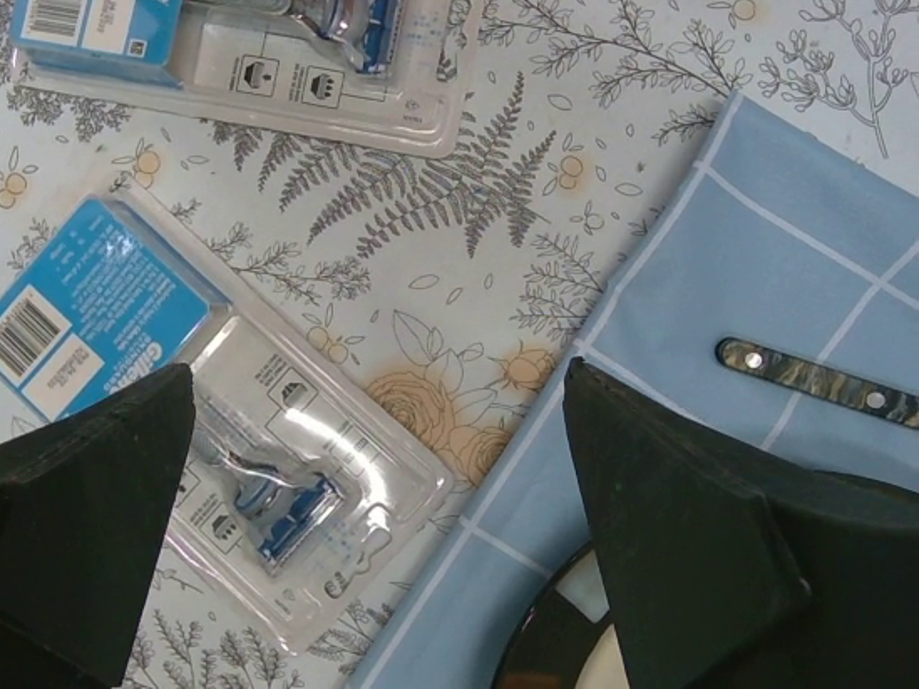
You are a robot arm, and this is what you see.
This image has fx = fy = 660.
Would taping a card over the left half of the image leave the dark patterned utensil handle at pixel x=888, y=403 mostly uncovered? yes
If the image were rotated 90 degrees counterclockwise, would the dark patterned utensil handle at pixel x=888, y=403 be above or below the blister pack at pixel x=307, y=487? above
